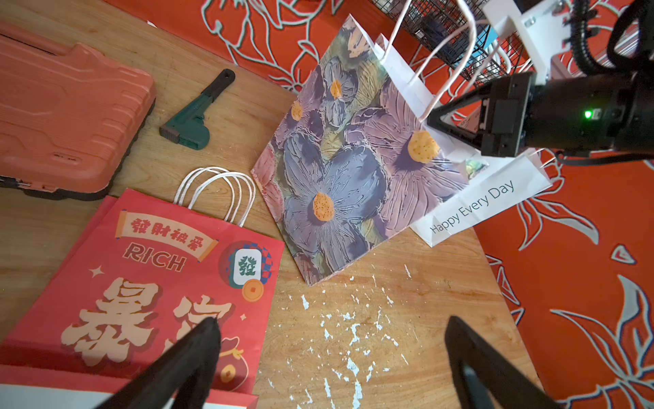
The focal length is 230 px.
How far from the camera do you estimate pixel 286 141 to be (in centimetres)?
33.6

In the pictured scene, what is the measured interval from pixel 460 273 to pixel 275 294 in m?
0.499

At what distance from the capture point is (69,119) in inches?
10.02

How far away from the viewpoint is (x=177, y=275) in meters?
0.270

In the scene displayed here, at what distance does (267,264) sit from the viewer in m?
0.318

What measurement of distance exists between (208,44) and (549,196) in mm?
992

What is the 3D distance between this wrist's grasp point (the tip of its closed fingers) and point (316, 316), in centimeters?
27.9

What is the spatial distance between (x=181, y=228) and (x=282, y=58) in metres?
0.435

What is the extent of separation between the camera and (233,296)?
0.938 ft

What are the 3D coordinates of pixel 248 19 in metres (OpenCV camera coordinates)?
(-0.172, -0.349, 0.477)

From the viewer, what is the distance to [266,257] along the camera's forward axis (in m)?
0.322

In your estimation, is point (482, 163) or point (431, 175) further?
point (482, 163)

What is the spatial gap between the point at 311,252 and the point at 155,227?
0.646 feet

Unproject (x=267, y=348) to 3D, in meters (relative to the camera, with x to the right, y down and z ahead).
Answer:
(-0.081, 0.181, 0.295)

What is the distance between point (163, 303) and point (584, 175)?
3.203 ft

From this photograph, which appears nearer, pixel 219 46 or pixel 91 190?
pixel 91 190

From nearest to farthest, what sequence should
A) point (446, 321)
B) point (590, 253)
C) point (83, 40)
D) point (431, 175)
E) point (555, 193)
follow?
point (431, 175)
point (83, 40)
point (446, 321)
point (590, 253)
point (555, 193)

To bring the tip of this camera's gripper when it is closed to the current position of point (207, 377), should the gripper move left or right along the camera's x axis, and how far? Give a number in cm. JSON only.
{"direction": "left", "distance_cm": 5.0}

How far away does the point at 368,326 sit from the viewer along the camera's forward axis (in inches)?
15.11

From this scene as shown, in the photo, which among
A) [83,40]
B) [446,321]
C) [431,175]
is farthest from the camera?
[446,321]

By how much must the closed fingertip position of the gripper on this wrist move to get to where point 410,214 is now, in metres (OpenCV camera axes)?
(0.077, -0.035, 0.127)

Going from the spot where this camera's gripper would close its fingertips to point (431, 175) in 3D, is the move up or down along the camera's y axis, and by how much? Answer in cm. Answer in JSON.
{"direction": "up", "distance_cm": 6.9}

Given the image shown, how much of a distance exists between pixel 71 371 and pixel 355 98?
1.172ft

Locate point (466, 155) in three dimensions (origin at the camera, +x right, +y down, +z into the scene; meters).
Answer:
(0.156, -0.046, 0.265)

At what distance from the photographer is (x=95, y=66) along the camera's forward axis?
298 mm

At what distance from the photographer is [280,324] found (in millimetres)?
316

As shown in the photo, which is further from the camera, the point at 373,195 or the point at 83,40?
the point at 83,40
